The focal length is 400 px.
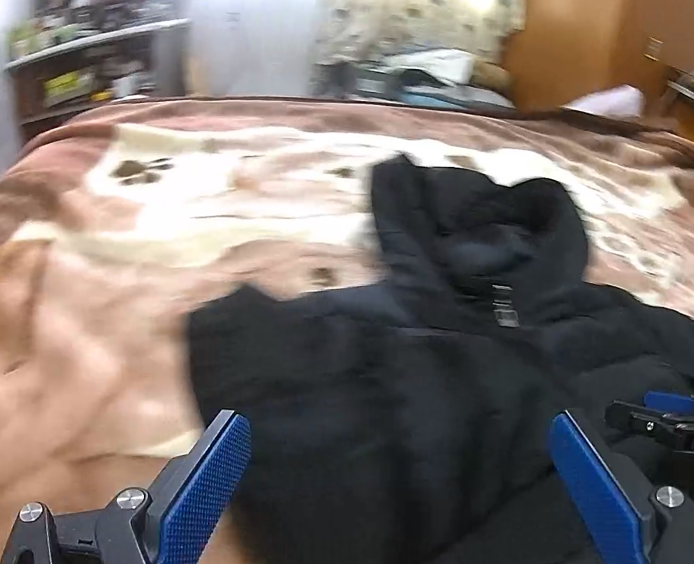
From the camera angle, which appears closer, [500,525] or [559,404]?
[500,525]

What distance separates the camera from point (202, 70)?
5.094 ft

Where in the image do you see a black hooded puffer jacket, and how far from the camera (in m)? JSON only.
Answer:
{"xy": [407, 366], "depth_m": 0.271}

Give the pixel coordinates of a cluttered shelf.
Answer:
[94,39]

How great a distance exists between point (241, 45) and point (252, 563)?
188.9cm

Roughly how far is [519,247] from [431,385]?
0.251 m

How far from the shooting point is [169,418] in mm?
282

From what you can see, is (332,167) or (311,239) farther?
(332,167)

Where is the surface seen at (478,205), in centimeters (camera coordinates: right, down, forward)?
(17.4, -10.5, 51.2)

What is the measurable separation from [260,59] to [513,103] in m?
1.164

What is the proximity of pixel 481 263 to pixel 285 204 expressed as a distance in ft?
0.991

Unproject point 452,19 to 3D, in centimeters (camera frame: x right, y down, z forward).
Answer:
(45.3, -125.8, 156.8)

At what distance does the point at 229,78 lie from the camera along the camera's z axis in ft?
5.395

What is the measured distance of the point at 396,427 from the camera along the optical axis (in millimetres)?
244

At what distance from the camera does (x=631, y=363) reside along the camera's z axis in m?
0.328

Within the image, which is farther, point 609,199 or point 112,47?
point 112,47

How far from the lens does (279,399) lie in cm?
25.4

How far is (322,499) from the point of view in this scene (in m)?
0.218

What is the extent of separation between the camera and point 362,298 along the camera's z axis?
1.202 feet
